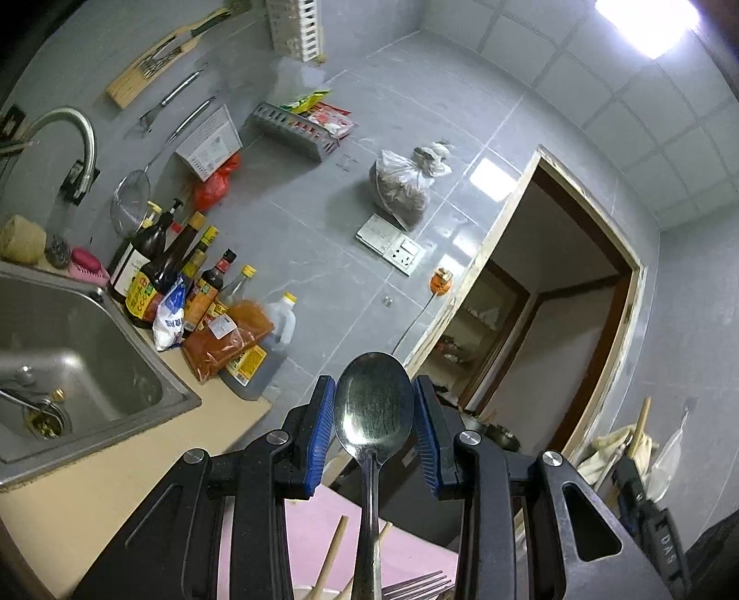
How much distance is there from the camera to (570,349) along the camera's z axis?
127.0cm

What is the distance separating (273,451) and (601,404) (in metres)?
1.142

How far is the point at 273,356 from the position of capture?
1.898 ft

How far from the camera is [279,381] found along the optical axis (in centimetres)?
65.7

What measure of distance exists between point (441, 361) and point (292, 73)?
77.14 inches

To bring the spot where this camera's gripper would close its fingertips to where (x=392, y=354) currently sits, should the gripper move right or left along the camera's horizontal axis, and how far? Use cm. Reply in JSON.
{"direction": "right", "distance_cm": 5.2}

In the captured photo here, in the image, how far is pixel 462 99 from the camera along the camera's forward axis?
2.584 ft

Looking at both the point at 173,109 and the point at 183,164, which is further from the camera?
the point at 183,164

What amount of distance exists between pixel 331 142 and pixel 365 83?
373 millimetres

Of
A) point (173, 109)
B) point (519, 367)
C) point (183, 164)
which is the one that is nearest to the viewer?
point (173, 109)

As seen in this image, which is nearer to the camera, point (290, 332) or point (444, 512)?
point (290, 332)

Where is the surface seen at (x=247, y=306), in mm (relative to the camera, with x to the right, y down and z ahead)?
(-276, -11, 594)

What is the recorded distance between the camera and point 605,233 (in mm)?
860

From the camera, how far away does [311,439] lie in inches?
3.16

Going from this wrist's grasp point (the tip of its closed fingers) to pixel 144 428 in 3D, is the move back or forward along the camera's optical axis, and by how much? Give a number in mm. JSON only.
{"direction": "forward", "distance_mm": 114}

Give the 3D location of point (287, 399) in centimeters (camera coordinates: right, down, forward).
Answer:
(-20.7, 21.6, 65.6)

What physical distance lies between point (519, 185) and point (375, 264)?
574mm

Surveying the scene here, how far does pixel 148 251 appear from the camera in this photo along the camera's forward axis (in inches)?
17.84

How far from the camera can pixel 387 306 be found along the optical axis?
69.9cm

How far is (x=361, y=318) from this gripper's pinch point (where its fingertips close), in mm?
560

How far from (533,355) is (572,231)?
81.3 cm

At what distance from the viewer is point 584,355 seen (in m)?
1.120

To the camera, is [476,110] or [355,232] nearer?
[355,232]

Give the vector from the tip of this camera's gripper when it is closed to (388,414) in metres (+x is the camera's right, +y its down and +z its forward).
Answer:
(0.008, 0.009, -0.016)

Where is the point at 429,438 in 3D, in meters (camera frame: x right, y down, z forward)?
(0.019, 0.042, 0.086)

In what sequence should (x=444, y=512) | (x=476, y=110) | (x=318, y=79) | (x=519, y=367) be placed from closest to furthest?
(x=318, y=79) < (x=476, y=110) < (x=444, y=512) < (x=519, y=367)

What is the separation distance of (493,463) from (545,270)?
208.1 cm
